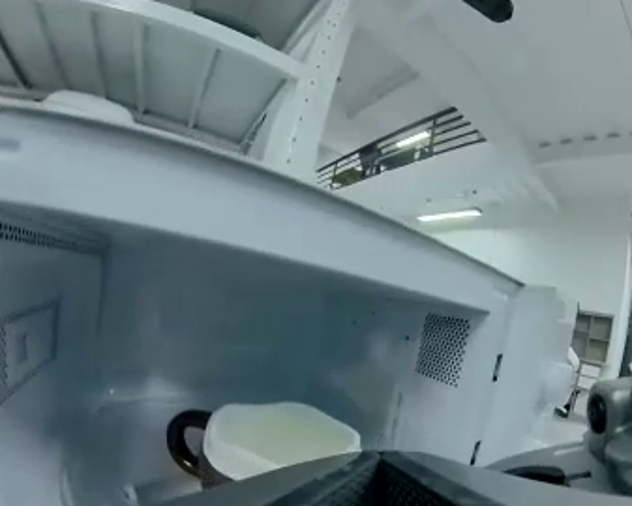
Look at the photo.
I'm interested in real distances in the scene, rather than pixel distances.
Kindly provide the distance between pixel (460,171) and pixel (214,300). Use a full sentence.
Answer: The estimated distance from pixel (214,300) to pixel (460,171) is 3.94 metres.
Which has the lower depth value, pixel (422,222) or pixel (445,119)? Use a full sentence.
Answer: Of pixel (422,222) and pixel (445,119), the one in front from the camera's view is pixel (445,119).
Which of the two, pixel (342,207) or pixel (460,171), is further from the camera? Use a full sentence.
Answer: Given pixel (342,207) and pixel (460,171), the farther one from the lens is pixel (460,171).
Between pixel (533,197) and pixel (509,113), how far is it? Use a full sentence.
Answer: Pixel (509,113) and pixel (533,197) are 1.77 metres apart.
